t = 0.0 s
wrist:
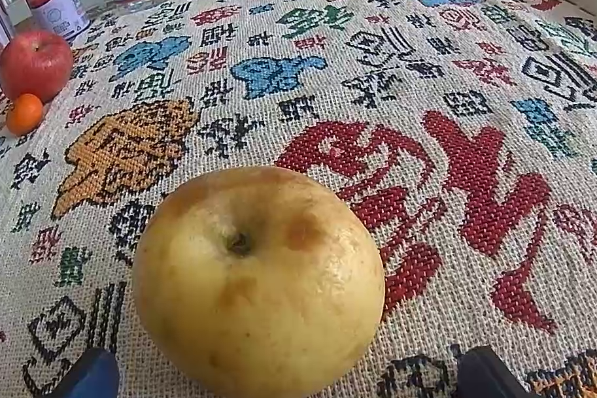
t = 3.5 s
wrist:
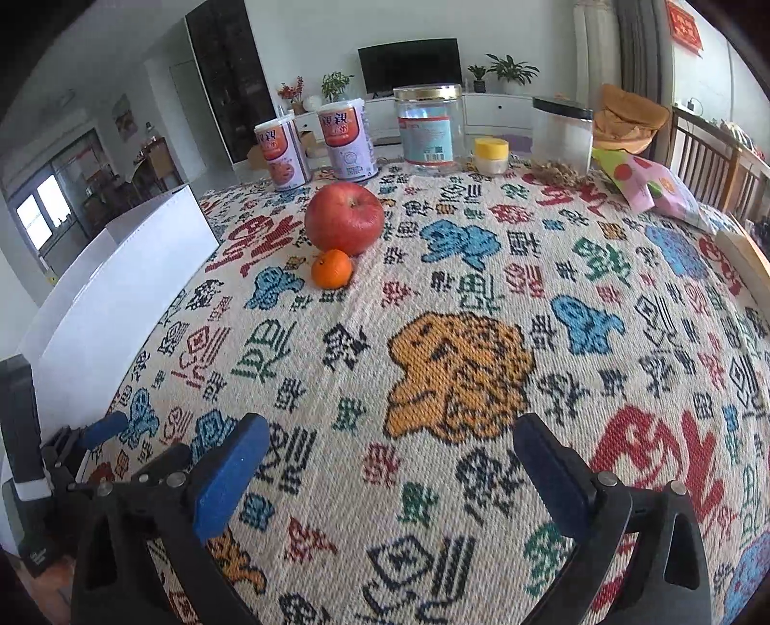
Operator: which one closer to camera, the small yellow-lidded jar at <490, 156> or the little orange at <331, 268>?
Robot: That's the little orange.
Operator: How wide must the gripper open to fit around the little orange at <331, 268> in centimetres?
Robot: About 3.5 cm across.
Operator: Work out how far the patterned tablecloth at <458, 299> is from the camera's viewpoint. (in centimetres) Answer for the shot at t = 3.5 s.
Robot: Around 20.9 cm.
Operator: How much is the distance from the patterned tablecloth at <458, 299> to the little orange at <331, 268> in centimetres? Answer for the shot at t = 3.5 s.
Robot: I get 9.9 cm.
